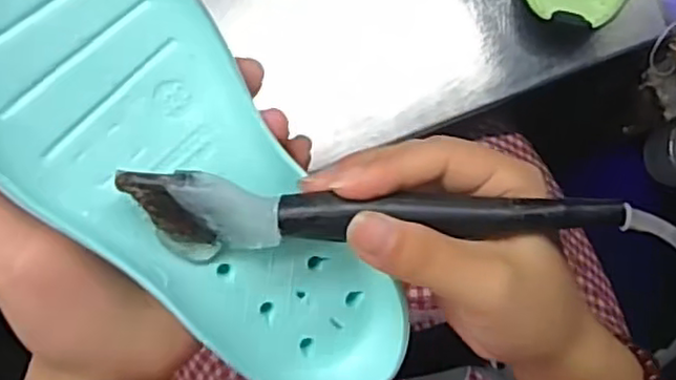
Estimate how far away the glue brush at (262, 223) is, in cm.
24.3
